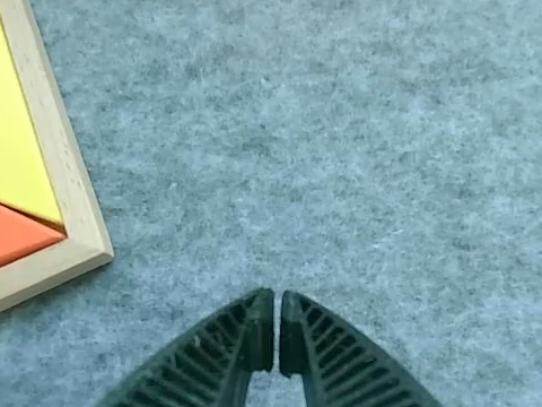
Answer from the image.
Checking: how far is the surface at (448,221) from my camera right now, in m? Somewhere near 0.156 metres.
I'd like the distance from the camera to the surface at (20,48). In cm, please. About 19.0 centimetres from the camera.
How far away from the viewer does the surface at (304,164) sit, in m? Looks like 0.170 metres.
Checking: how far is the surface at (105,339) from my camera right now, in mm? 159 millimetres from the camera.
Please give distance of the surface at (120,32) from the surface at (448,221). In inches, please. They're about 5.5 inches apart.
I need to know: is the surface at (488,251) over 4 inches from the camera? yep
